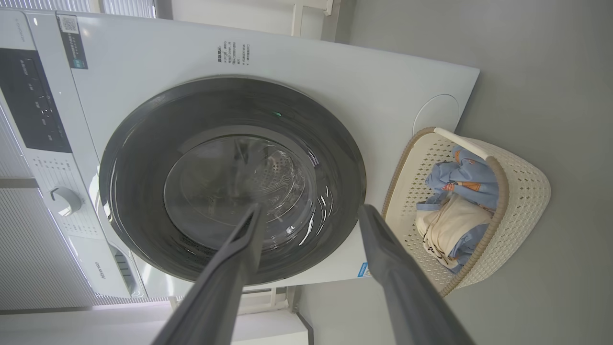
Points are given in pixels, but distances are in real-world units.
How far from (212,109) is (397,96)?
316 mm

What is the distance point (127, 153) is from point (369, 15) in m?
0.945

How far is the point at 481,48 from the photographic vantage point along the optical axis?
457 mm

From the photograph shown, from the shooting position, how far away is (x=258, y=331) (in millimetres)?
1791

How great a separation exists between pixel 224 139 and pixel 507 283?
21.74 inches

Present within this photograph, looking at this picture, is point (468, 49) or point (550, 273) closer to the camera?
point (550, 273)

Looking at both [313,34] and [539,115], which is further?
[313,34]

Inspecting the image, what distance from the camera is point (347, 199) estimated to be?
0.471 m

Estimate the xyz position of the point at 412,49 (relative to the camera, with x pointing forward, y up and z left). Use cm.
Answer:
(66.0, 35.1, -30.3)

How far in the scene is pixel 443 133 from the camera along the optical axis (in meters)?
0.383

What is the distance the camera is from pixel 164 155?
0.377 m

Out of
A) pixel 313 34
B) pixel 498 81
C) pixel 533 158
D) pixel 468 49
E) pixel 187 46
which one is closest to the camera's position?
pixel 187 46

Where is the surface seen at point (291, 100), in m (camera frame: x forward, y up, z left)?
(0.348, 0.106, 0.021)

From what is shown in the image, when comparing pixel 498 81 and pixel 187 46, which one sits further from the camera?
pixel 498 81

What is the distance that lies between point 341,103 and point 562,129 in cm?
33.0

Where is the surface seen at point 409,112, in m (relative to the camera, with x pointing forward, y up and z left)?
(0.449, 0.116, -0.198)

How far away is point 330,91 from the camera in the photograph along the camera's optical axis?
39.7 cm

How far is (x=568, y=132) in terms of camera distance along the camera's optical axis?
323 millimetres

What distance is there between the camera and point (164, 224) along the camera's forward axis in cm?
45.0

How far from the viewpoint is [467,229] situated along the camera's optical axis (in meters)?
0.380

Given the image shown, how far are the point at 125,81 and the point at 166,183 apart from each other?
17.4cm

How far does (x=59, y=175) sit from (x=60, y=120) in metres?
0.101

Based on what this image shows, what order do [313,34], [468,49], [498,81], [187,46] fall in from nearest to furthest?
[187,46], [498,81], [468,49], [313,34]
